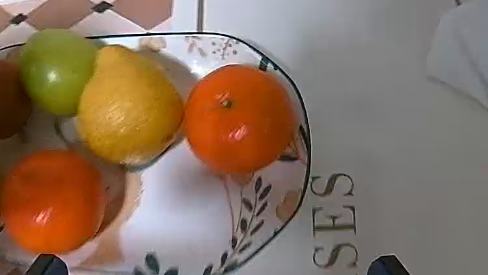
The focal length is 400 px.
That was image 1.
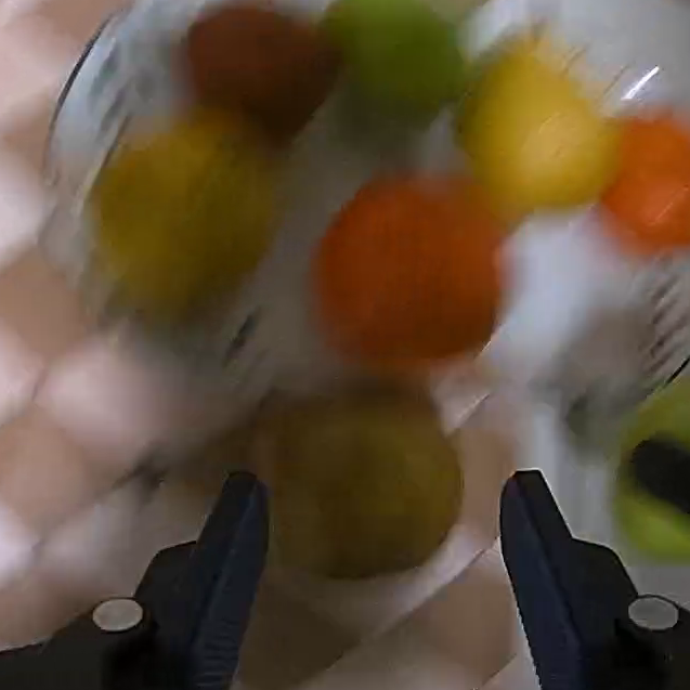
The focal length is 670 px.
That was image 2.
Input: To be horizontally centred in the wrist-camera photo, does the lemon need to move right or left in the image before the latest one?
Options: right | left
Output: right
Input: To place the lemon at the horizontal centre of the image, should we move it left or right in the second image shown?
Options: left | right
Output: right
